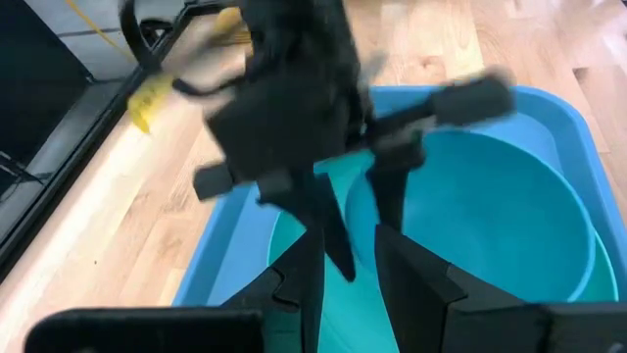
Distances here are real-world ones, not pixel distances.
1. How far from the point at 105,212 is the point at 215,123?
Roughly 0.345 metres.
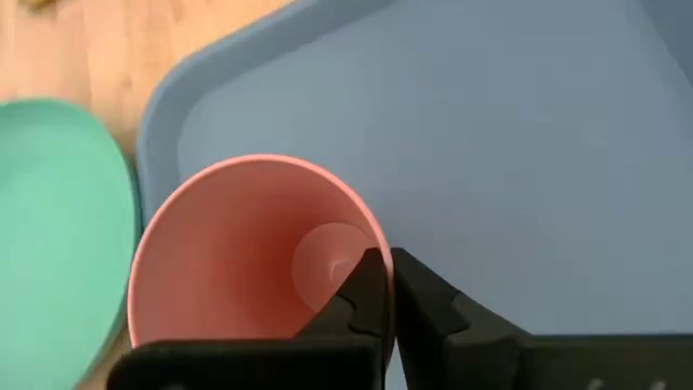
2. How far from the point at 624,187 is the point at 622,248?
Roughly 0.031 metres.
